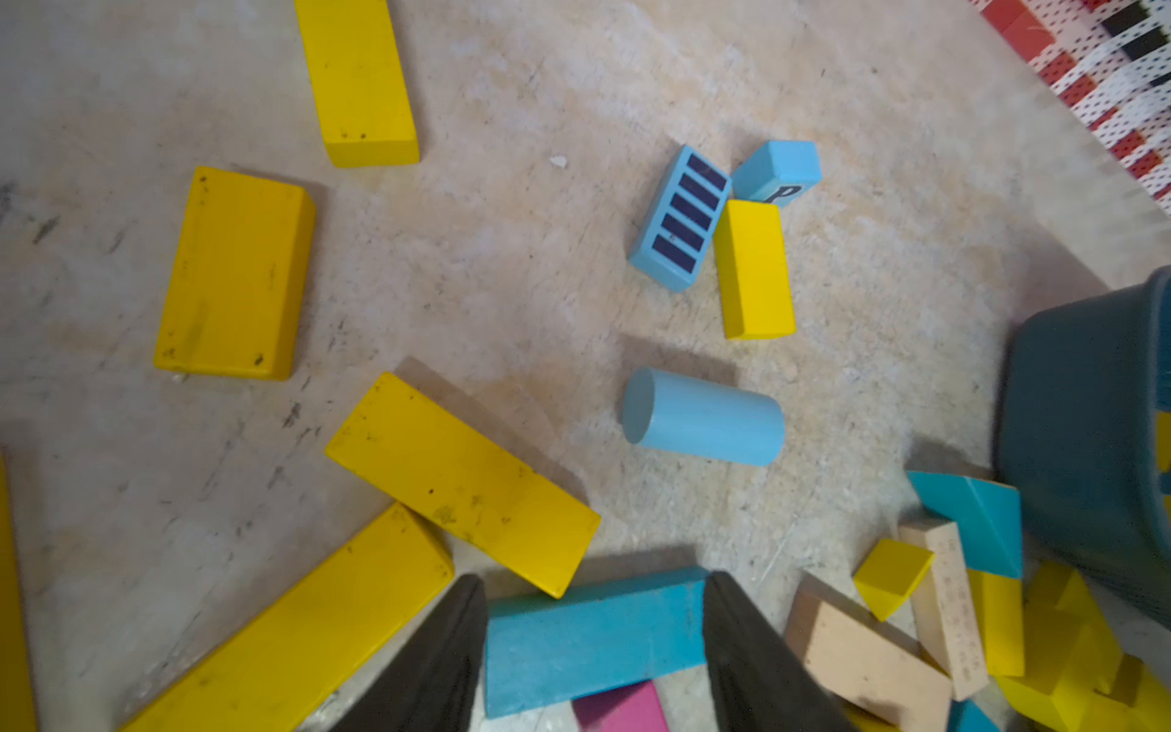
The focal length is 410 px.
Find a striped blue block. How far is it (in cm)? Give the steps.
Pixel: (673, 245)
Endpoints: (657, 280), (707, 161)
Apparent size = √((707 - 657)² + (280 - 161)²) = 129 px
Actual size ≈ 5.9 cm
Depth = focal length × actual size / apparent size = 410 × 5.9 / 129 = 18.8 cm
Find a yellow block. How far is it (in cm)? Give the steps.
Pixel: (241, 260)
Endpoints: (220, 375), (253, 177)
Apparent size = √((253 - 220)² + (375 - 177)²) = 201 px
Actual size ≈ 5.9 cm
Depth = focal length × actual size / apparent size = 410 × 5.9 / 201 = 12.0 cm
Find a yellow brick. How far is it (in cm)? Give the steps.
Pixel: (400, 440)
Endpoints: (353, 410), (580, 560)
Apparent size = √((580 - 353)² + (560 - 410)²) = 272 px
Actual size ≈ 8.9 cm
Depth = focal length × actual size / apparent size = 410 × 8.9 / 272 = 13.4 cm
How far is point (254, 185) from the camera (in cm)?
13.0
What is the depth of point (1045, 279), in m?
0.30
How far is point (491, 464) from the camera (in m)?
0.14
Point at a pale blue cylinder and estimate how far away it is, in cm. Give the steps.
Pixel: (685, 415)
Endpoints: (623, 403), (784, 431)
Apparent size = √((784 - 623)² + (431 - 403)²) = 163 px
Actual size ≈ 6.5 cm
Depth = focal length × actual size / apparent size = 410 × 6.5 / 163 = 16.3 cm
